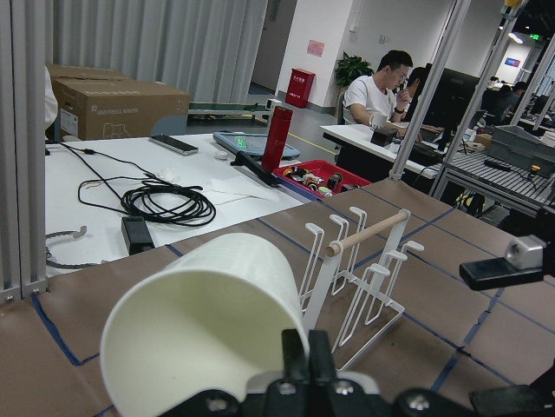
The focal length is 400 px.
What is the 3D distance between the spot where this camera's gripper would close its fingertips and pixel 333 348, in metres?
0.453

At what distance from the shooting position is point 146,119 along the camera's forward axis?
9.967 ft

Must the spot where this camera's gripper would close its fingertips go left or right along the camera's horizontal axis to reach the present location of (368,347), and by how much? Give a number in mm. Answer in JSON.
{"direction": "right", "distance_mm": 125}

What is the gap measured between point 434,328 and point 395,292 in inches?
3.95

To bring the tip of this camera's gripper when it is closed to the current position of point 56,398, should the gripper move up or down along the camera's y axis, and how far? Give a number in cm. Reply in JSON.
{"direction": "down", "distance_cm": 14.1}

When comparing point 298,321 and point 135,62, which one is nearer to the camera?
point 298,321

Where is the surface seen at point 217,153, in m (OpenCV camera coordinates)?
(-0.220, -0.200, 1.419)

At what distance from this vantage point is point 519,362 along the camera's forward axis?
678 millimetres

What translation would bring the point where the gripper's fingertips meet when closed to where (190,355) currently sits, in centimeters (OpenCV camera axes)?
(-5.4, 1.1, 2.9)

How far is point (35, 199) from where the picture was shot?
479 millimetres

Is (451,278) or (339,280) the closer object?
(339,280)

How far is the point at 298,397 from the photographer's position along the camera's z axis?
11.0 cm

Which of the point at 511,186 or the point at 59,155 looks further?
the point at 511,186

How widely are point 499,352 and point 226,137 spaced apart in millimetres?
1151

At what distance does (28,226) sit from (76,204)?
17.98 inches

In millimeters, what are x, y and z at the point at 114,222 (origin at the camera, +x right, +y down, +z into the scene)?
(-365, 28, 887)

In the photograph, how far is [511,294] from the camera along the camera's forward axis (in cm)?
88.9

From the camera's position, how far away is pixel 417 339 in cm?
66.7

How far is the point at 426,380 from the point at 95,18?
3643 millimetres

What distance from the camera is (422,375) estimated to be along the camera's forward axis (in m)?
0.594

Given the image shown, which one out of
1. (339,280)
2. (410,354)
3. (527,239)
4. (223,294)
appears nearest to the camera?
(223,294)

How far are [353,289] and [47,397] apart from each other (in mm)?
503

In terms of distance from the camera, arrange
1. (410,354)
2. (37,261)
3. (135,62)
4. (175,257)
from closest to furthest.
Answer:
(37,261) < (410,354) < (175,257) < (135,62)

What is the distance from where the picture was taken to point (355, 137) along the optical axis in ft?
7.277

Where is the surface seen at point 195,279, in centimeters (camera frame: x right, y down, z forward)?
(-4.4, 3.6, 21.2)

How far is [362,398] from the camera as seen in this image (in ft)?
0.359

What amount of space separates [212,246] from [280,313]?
53mm
